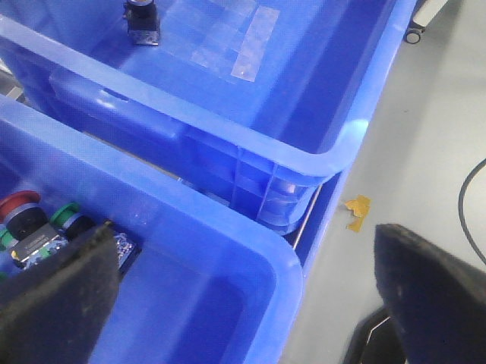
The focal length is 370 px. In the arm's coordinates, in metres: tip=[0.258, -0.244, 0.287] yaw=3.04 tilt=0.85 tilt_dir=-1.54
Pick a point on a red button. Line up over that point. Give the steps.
Red button: pixel (19, 203)
Going straight down, the gripper lands at: (259, 308)
Offset right in the picture ≈ -0.196 m
Offset up in the picture ≈ 0.086 m
Picture right, in the arm's axes = (cos(yaw), sin(yaw)) = (cos(3.04), sin(3.04)) = (-0.995, 0.101)
Picture up, in the arm's axes = (-sin(yaw), cos(yaw)) = (-0.101, -0.995)
Move = offset right × picture right + offset up × picture up = -0.196 × (-0.995, 0.101) + 0.086 × (-0.101, -0.995) = (0.186, -0.105) m
New position = tip + move = (0.258, -0.244) + (0.186, -0.105) = (0.444, -0.349) m
Distance to move = √(0.186² + (-0.105)²) = 0.214 m
Lined up before the move (within 0.02 m)? 0.214 ≥ 0.02, so no
